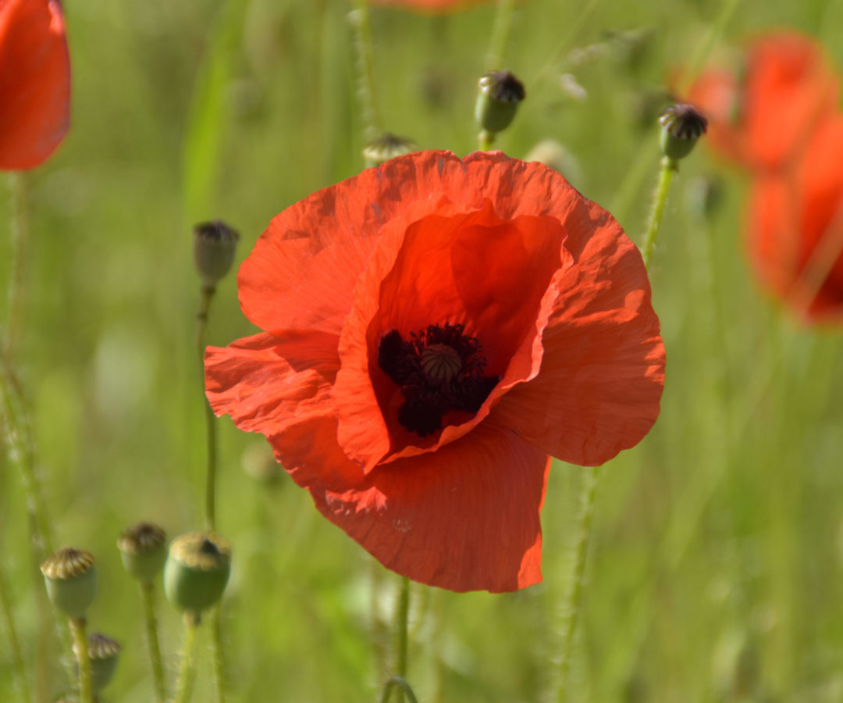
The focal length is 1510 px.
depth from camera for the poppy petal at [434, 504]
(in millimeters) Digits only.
237

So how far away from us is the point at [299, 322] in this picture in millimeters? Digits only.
252

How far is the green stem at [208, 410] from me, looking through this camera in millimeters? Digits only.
274

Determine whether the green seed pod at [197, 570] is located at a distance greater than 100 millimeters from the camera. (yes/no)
yes

